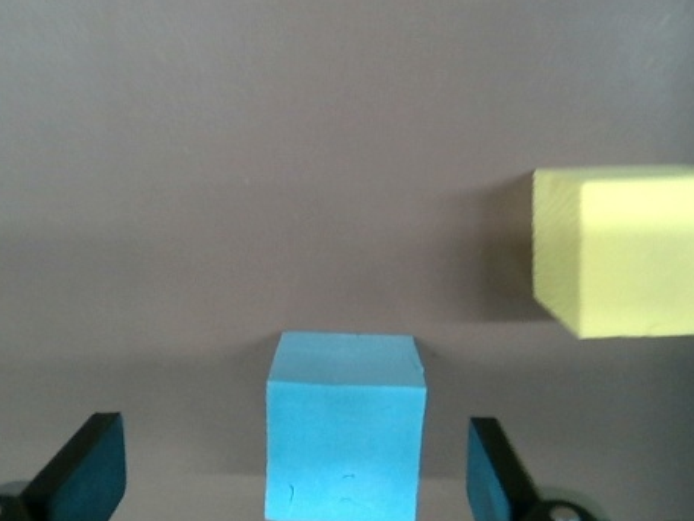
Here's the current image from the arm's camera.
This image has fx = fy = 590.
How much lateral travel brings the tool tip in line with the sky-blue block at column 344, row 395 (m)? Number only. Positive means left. -0.013
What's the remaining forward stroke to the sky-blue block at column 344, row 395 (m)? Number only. 0.056
